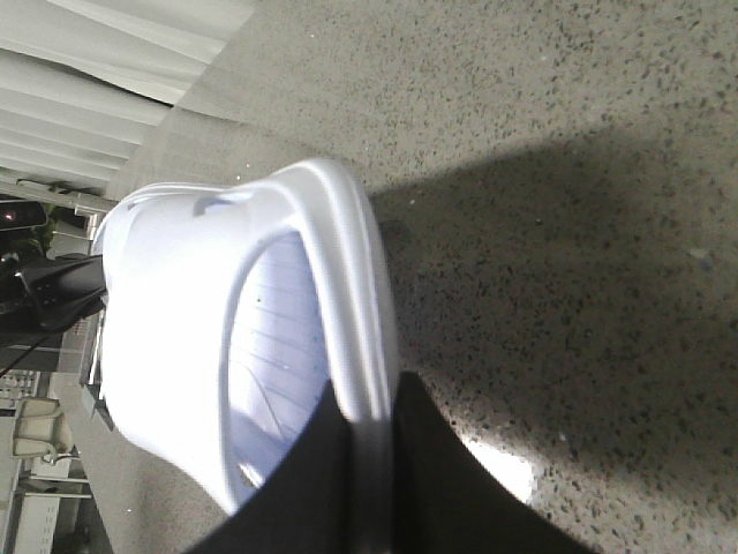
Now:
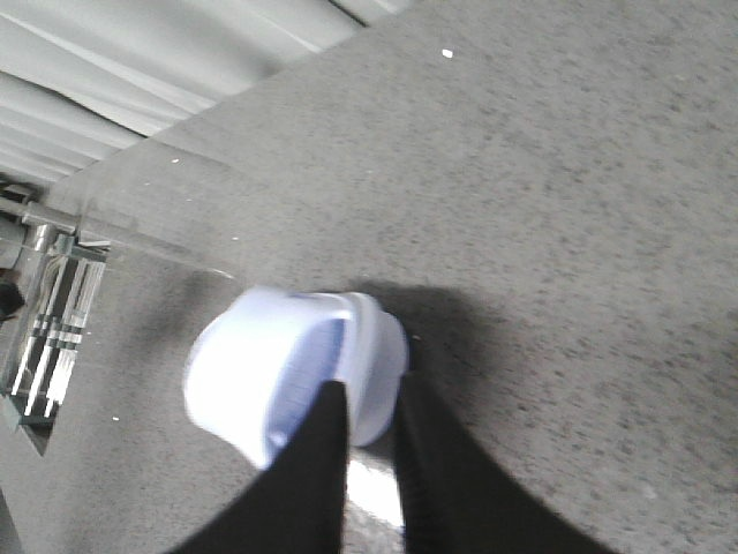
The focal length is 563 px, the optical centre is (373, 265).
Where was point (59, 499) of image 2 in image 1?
[125, 466]
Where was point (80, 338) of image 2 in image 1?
hidden
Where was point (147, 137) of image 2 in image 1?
[172, 106]
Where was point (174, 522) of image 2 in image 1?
hidden
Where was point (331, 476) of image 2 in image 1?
on the gripper
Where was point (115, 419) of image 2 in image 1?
hidden
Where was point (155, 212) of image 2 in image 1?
[183, 172]
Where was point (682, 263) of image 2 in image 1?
out of view
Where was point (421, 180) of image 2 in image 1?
[418, 21]
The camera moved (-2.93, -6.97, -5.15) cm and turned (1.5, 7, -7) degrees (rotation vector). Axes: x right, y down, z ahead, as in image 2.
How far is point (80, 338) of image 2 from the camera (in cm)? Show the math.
Match in image 1: hidden, so can't triangulate
Estimated depth: about 89.4 cm
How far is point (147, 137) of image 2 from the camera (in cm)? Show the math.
Match in image 1: (172, 106)
Lens distortion: small
Without the rotation = (172, 106) rotated by (-1.5, -7, 7) degrees = (114, 86)
Disparity in y = 86 - 137 = -51 px
Pixels from centre = 86 - 265 = -179 px
Depth = (focal length * move down - pixels from centre * move ahead) / disparity = (563 * (-6.97) - (-179) * (-5.15)) / (-51) = (-3924.11 - 921.85) / (-51) = -4845.96 / (-51) = 95.0 cm
